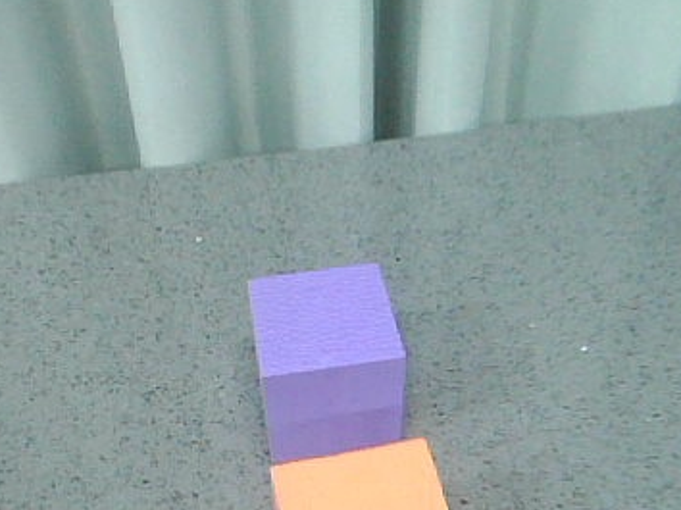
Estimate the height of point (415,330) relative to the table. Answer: It's 0.000 m up.
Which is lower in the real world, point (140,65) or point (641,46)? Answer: Point (641,46) is lower.
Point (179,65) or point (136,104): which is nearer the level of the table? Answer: It's point (136,104).
